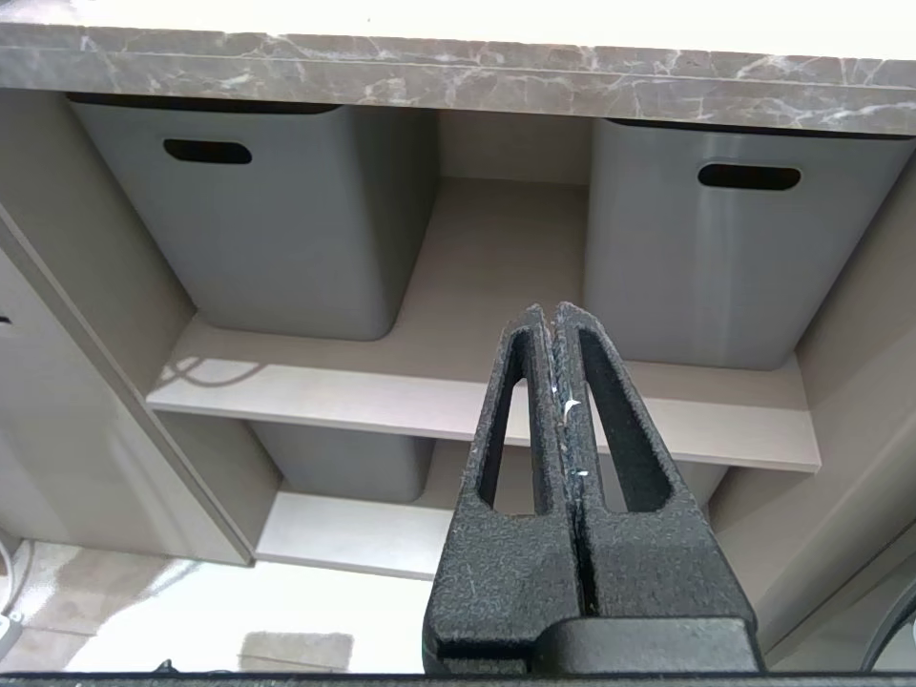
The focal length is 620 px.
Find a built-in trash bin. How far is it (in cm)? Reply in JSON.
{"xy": [732, 208], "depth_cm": 50.4}
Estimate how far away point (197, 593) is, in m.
0.969
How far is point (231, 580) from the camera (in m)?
0.982
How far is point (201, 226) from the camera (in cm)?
59.2
